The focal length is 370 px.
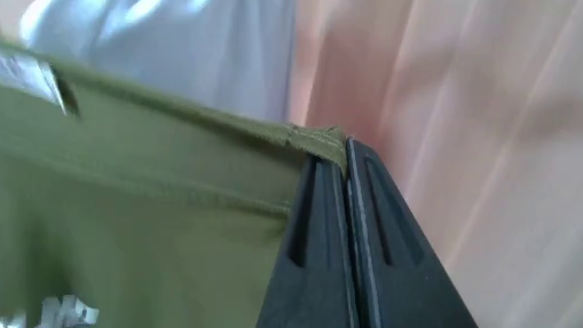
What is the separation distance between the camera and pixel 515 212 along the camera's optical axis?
1.585 ft

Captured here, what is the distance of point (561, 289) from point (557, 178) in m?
0.168

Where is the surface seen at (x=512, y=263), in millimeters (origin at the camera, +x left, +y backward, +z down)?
(-319, -513, 143)

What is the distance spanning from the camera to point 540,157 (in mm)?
440

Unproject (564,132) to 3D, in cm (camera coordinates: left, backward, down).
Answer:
(-32.0, -41.5, -3.7)

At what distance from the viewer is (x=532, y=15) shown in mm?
383

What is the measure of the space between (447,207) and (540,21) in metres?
0.266

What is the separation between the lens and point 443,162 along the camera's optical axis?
0.504 m

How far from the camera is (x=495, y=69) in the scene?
1.392 feet

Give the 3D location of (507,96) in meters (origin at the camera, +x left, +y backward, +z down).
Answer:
(-0.260, -0.430, -0.080)

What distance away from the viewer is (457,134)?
48.0 cm

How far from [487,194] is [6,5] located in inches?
39.42

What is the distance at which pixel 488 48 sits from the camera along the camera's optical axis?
418mm

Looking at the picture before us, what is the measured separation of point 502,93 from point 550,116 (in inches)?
2.35

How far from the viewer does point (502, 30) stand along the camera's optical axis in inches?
15.89

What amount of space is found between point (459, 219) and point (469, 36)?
0.845 feet

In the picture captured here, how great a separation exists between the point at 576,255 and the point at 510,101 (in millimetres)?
224

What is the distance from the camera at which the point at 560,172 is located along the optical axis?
17.07 inches
